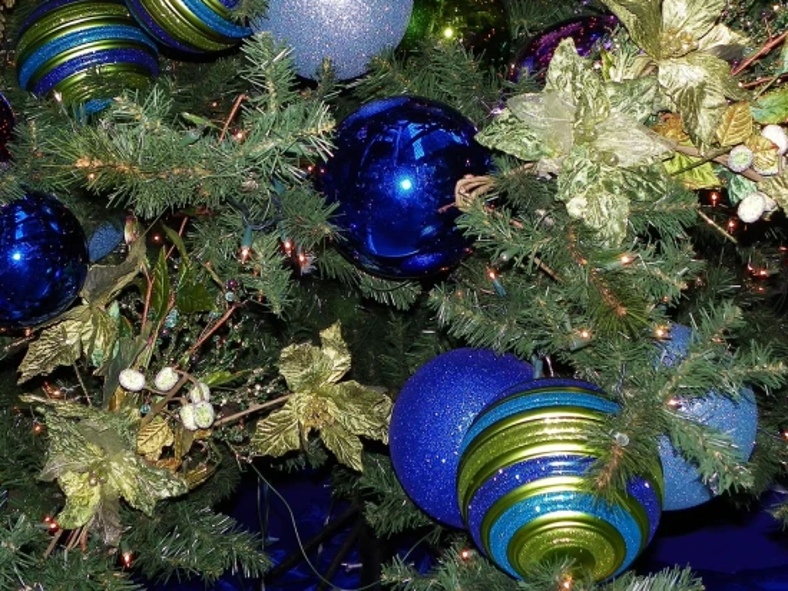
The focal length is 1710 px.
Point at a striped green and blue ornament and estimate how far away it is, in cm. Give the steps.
Position in the image: (83, 49)
Endpoints: (16, 45), (156, 55)
Size in the image = √((156 − 16)² + (55 − 45)²) = 140 px
Real size ≈ 11.5 cm
Distance = focal length × real size ÷ size in the image = 1710 × 11.5 ÷ 140 = 140.5 cm
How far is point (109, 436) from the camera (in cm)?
131.3
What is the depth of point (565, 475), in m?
1.192
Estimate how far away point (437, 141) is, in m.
1.276
